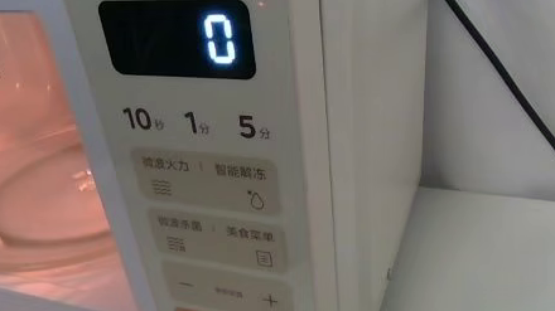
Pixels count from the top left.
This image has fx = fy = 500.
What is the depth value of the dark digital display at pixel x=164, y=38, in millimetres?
155 mm
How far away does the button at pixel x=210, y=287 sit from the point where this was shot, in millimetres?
208 mm
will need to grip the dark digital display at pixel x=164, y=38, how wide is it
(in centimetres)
2.4 cm
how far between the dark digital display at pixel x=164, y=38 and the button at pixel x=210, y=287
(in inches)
4.1 in
